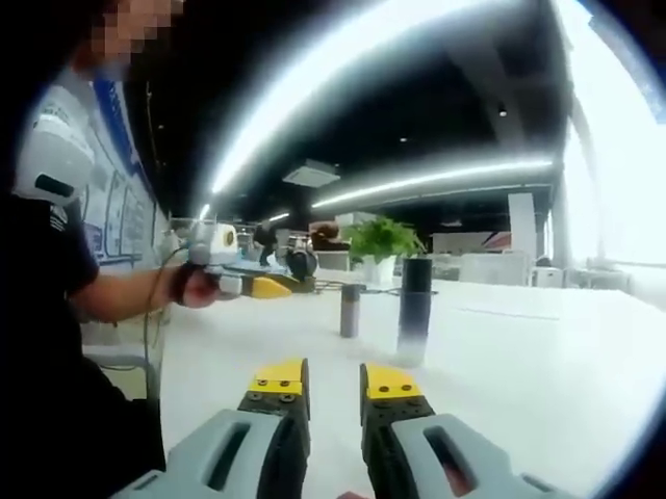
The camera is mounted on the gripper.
<question>Please compare the spot at (418, 159) and the bottle located at (415, 301) and say which is nearer to the camera. Tell me briefly.</question>
<answer>The bottle located at (415, 301), I think.</answer>
<question>What's the front-to-back distance from the spot at (389, 363) to the spot at (258, 112), relative to the camera? Measure in metres. No need to be exact. Tell me briefly.</question>
<answer>Around 2.0 m, I think.</answer>
<question>Please tell me the depth of the spot at (494, 161) as seen from the camera. Measure in metres. No need to be exact. Tell me briefly.</question>
<answer>It's roughly 2.9 m from the lens.</answer>
